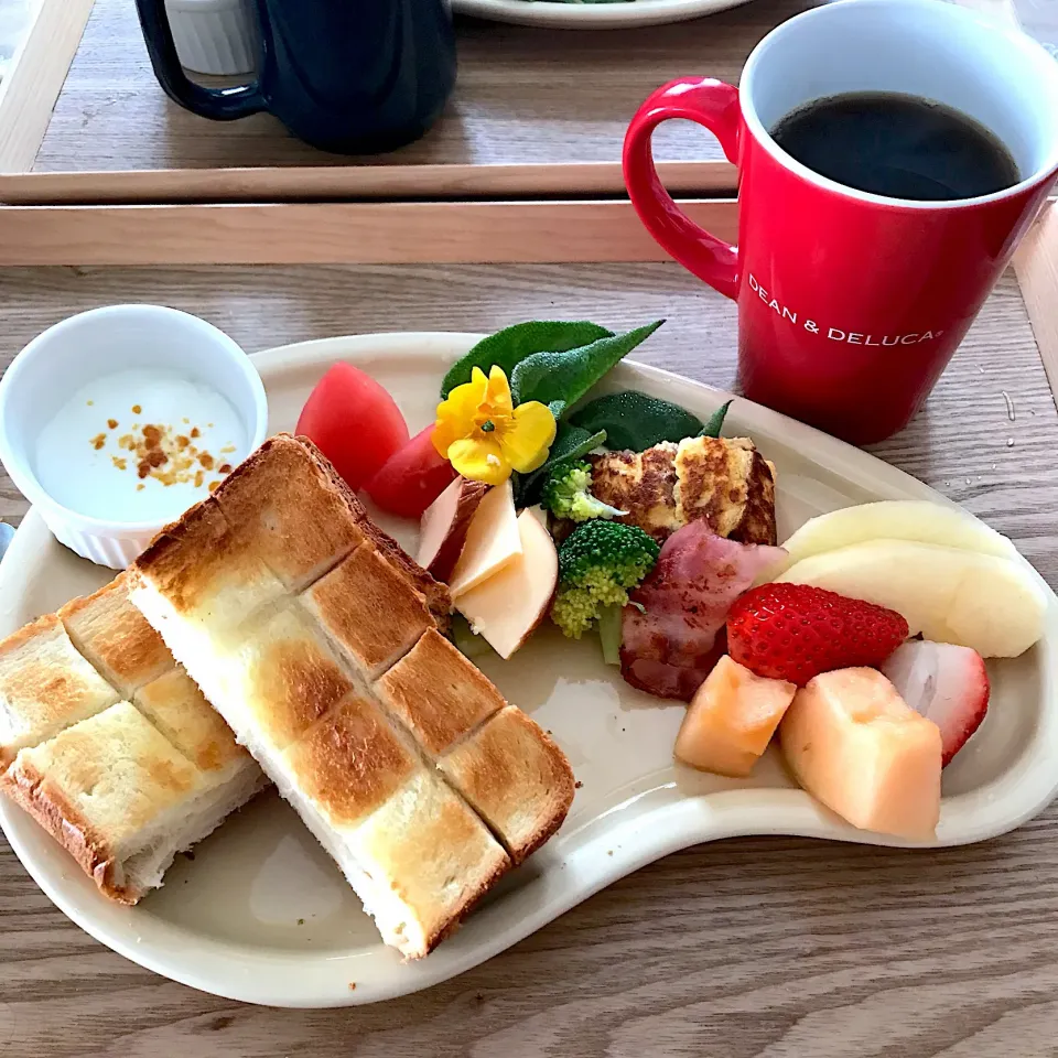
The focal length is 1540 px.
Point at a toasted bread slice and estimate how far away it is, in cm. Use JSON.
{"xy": [342, 701], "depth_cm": 38.7}
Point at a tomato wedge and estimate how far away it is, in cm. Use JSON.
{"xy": [353, 422], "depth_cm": 44.3}
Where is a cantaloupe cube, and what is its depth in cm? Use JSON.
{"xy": [865, 753], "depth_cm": 37.5}
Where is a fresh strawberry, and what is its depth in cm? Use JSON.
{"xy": [809, 632], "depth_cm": 39.3}
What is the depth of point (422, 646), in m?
0.396
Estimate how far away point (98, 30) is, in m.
0.580
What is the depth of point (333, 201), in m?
0.528
